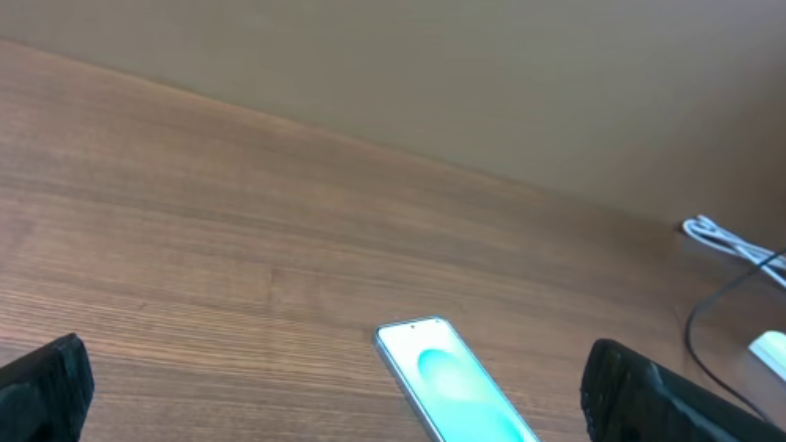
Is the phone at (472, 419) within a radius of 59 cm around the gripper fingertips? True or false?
True
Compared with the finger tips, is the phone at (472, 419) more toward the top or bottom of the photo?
Bottom
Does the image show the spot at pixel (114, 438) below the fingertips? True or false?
True
